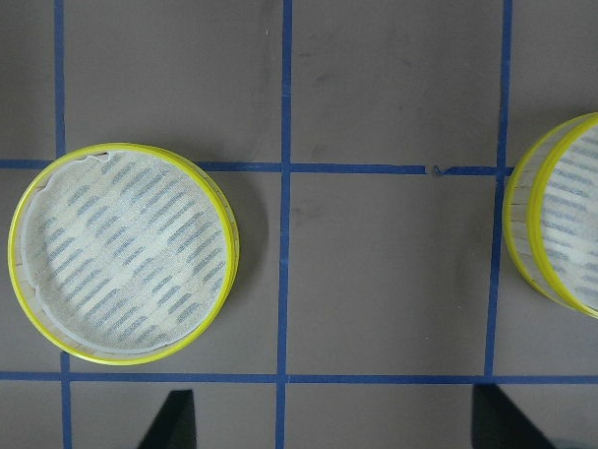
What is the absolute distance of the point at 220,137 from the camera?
19.51 inches

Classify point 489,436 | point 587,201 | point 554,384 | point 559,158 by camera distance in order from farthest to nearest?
point 554,384 → point 587,201 → point 559,158 → point 489,436

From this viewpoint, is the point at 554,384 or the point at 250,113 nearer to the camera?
the point at 250,113

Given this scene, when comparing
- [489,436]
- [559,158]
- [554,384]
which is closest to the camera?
[489,436]

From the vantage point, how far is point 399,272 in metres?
0.512

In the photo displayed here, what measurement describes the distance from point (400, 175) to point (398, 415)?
0.907 feet

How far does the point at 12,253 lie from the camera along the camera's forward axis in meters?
0.441

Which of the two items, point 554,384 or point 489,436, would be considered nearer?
point 489,436

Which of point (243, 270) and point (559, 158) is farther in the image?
point (243, 270)

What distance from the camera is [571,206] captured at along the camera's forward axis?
0.482 metres

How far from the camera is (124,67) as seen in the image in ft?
1.599

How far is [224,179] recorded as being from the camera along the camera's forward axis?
49.9 centimetres

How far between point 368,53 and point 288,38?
0.286 feet

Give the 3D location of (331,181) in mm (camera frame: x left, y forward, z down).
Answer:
(-36, 502, -47)

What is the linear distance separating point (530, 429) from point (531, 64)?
1.583 feet

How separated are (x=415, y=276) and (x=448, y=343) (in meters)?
0.087

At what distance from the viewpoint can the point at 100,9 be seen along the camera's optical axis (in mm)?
482

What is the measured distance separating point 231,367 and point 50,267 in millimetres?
222

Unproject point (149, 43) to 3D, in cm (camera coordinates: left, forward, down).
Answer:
(15.9, 48.6, -19.3)

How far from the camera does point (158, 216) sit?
1.561 feet

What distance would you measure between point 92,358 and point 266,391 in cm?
19.1

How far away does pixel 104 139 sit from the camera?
0.493m

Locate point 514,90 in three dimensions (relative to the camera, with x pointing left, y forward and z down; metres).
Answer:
(-0.236, 0.497, -0.147)
